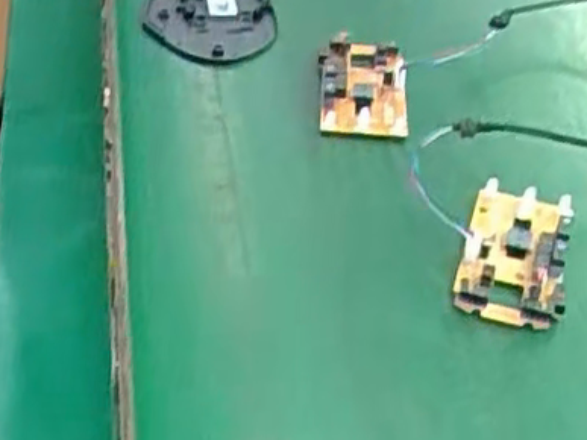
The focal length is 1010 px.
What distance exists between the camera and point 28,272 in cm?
43.9

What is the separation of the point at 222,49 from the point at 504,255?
21.1 centimetres

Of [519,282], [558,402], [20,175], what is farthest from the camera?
[20,175]

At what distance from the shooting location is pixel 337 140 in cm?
51.3

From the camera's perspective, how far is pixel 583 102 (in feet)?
1.839

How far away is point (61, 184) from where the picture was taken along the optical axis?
1.579 ft

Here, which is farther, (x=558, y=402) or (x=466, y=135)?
(x=466, y=135)

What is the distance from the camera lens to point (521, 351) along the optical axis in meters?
0.421

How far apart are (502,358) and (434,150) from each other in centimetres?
11.2

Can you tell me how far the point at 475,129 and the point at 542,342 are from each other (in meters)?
0.112

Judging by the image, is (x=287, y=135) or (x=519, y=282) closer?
(x=519, y=282)

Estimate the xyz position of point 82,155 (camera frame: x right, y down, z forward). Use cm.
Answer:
(-10.2, -3.1, 49.0)

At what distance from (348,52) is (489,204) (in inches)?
5.05

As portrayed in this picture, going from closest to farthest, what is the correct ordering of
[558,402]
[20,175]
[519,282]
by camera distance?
1. [558,402]
2. [519,282]
3. [20,175]

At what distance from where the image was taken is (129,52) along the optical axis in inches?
22.49

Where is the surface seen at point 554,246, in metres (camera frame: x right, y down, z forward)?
(0.116, 0.012, 0.449)

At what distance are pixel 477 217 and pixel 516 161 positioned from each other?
34mm

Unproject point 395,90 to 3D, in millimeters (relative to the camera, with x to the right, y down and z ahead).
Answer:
(54, -69, 541)

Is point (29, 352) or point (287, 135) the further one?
point (287, 135)

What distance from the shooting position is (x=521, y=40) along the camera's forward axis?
58.0 cm

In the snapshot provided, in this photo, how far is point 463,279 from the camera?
43.9 centimetres

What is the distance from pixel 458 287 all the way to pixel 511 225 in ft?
0.178

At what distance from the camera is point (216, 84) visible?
0.549 metres
